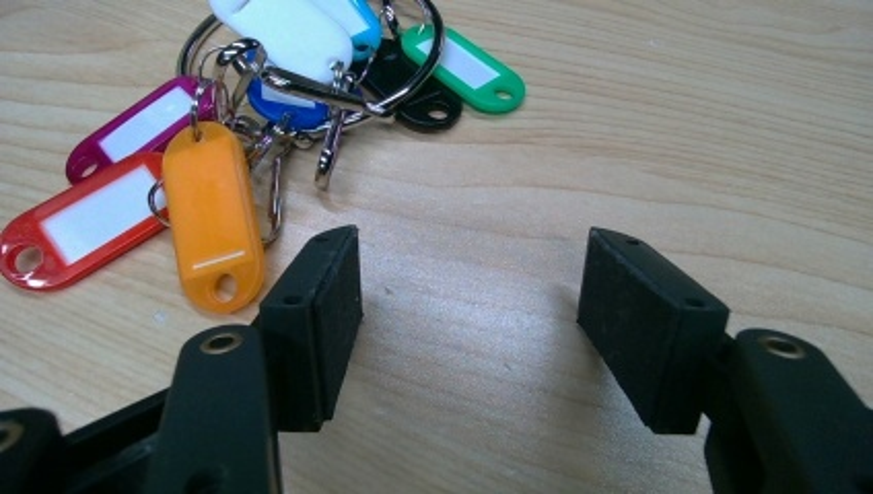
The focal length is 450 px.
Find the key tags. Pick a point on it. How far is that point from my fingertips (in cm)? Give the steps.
Where the fingertips would meet: at (471, 272), depth ≈ 11.2 cm
Key tags: at (217, 206), depth ≈ 10.8 cm
Ahead = object depth − fingertip depth = 10.8 − 11.2 = -0.4 cm
Right of the fingertips ≈ -6.2 cm
Down from the fingertips ≈ -1.6 cm
Straight-line distance = √(ahead² + right² + down²) = √((-0.4)² + (-6.2)² + (-1.6)²) = 6.4 cm
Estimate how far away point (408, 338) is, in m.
0.107
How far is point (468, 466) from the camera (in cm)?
9.5
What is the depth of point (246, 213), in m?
0.108
